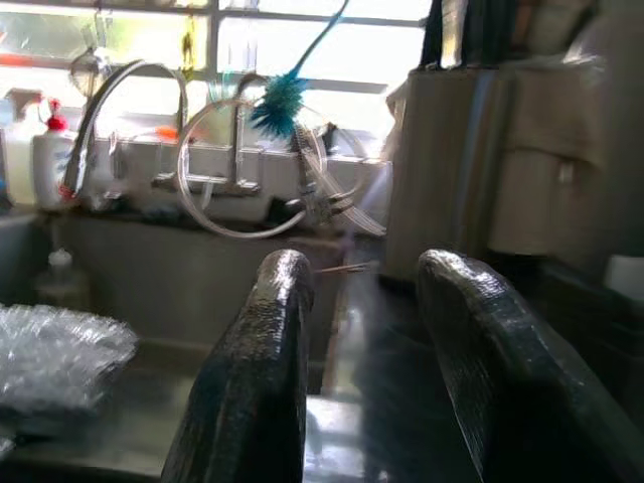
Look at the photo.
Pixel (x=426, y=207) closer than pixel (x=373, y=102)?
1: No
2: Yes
2: Yes
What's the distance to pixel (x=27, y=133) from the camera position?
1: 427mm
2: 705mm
2: 705mm
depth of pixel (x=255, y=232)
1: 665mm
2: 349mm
1: 665mm
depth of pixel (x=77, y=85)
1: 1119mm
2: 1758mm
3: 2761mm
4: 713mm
4: 713mm
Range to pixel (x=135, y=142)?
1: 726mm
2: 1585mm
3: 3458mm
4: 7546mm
1: 726mm
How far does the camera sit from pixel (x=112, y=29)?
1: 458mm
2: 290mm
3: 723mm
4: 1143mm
3: 723mm
